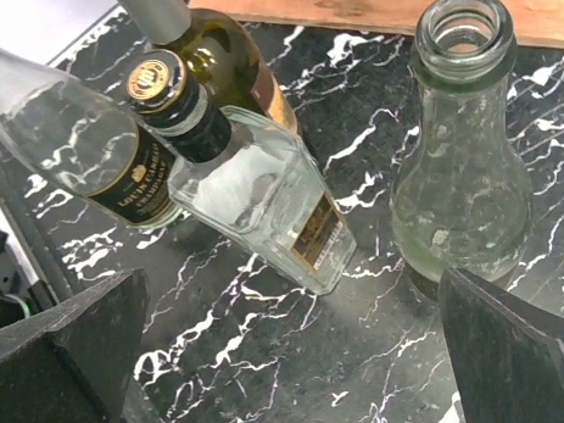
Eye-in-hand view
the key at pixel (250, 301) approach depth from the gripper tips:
not in frame
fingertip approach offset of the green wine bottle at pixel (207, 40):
0.187 meters
